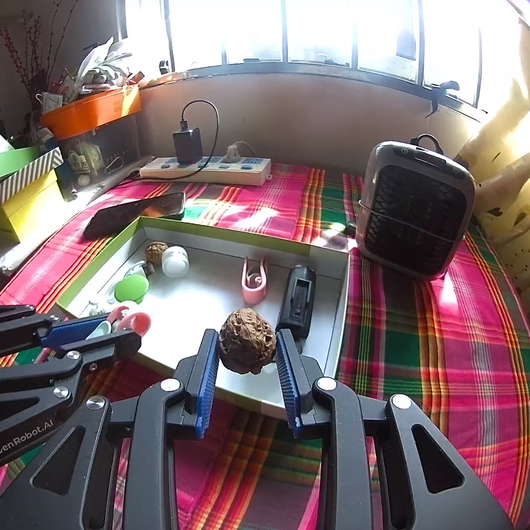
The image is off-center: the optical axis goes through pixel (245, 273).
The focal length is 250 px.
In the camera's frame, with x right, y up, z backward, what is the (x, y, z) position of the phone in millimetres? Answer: (-201, 76, -329)
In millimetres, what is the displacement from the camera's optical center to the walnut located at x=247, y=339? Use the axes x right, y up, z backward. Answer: (1, -27, -102)
